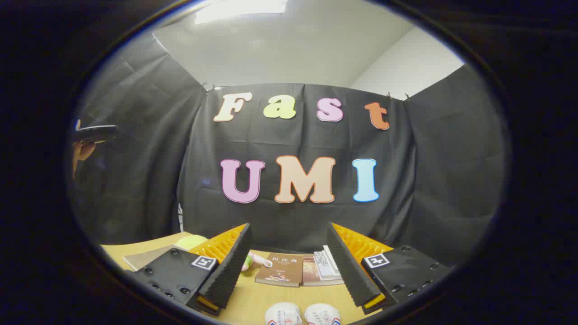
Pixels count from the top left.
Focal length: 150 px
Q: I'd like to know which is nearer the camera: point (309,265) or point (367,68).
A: point (309,265)
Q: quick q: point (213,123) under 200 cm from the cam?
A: yep
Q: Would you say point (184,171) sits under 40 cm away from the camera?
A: nope
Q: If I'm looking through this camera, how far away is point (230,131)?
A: about 104.1 cm
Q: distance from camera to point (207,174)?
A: about 93.9 cm
